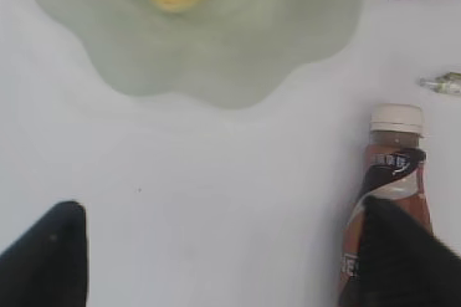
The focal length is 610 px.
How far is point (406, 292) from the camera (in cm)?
9.4
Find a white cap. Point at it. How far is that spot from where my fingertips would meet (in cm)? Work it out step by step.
Where the fingertips would meet: pixel (223, 244), depth ≈ 12.0 cm
White cap: pixel (394, 118), depth ≈ 38.2 cm
Ahead = object depth - fingertip depth = 38.2 - 12.0 = 26.2 cm
Right of the fingertips ≈ 11.2 cm
Down from the fingertips ≈ -1.0 cm
Distance = √(ahead² + right² + down²) = √(26.2² + 11.2² + (-1.0)²) = 28.5 cm
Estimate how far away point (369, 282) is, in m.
0.11
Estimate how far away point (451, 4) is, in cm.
43.3
